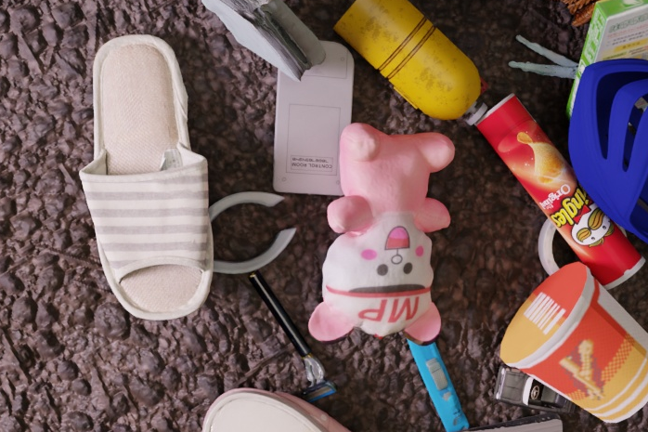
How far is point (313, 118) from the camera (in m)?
0.834
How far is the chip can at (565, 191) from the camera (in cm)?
86.2
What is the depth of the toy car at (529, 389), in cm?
89.2
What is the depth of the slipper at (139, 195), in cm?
78.6
